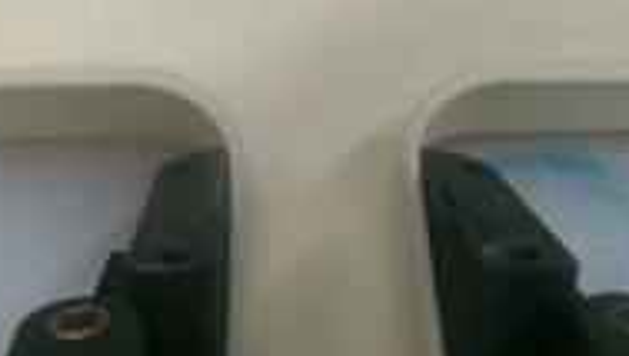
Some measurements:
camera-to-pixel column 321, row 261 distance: 4.1 inches
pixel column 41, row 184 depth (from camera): 4.8 inches
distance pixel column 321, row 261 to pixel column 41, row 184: 2.0 inches
